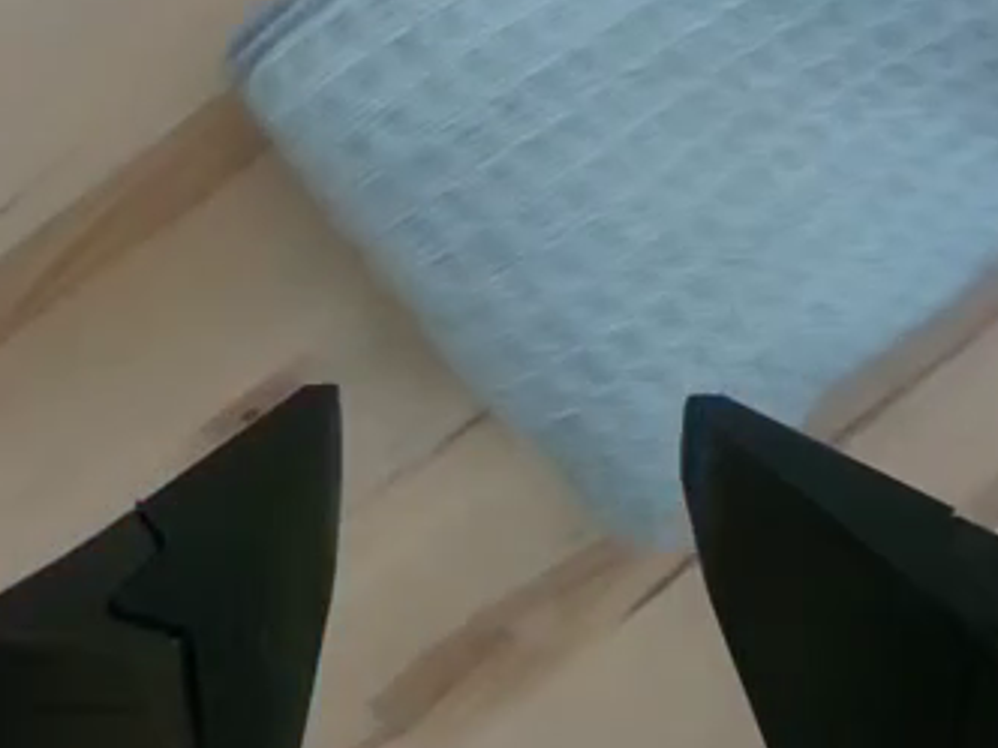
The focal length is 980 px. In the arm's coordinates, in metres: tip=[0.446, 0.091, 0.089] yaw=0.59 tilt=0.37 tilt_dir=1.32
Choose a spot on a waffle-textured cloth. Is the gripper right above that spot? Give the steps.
Waffle-textured cloth: pixel (834, 10)
Spot straight below the gripper: (376, 328)
Gap right in the image ≈ 0.074 m
Gap up in the image ≈ 0.056 m
Image right, in the arm's axes = (cos(yaw), sin(yaw)) = (cos(0.59), sin(0.59)) = (0.831, 0.556)
Image up, in the arm's axes = (-sin(yaw), cos(yaw)) = (-0.556, 0.831)
Move = gap right · image right + gap up · image up = 0.074 · (0.831, 0.556) + 0.056 · (-0.556, 0.831) = (0.030, 0.088) m
Goal = tip + move = (0.446, 0.091) + (0.030, 0.088) = (0.476, 0.179) m
Distance to move = √(0.030² + 0.088²) = 0.093 m
Lined up (within 0.02 m)? 0.093 ≥ 0.02, so no
